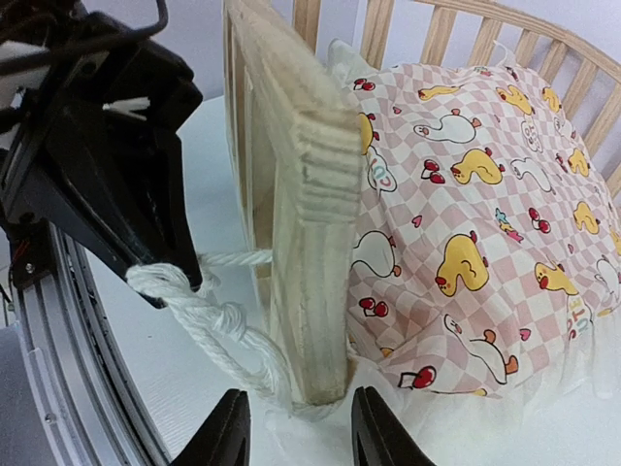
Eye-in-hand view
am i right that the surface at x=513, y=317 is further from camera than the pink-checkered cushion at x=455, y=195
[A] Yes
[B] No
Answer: B
